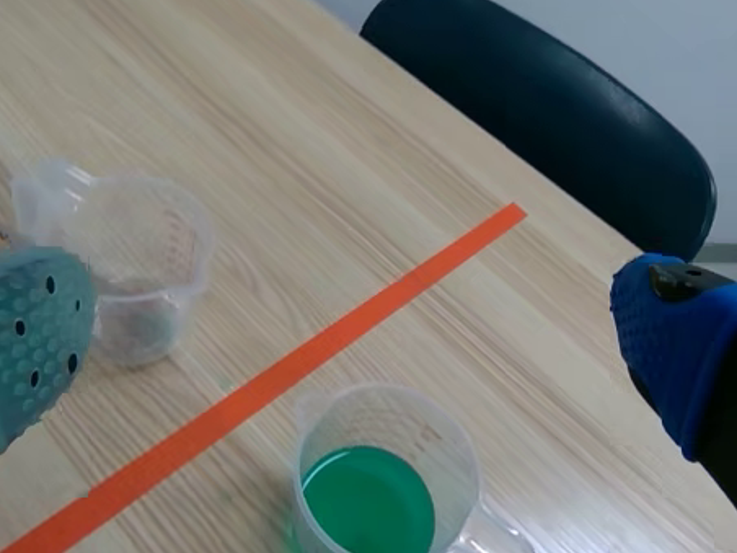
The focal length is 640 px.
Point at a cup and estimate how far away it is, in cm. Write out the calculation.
Pixel: (137, 229)
Edge pixels: (76, 167), (184, 330)
Apparent span = sqrt((184 - 76)^2 + (330 - 167)^2) = 196 px
Real span: about 11.4 cm
Depth = focal length * real span / apparent span = 640 * 11.4 / 196 = 37.2 cm
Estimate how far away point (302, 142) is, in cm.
56.6
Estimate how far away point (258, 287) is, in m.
0.452
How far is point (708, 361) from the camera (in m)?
0.090
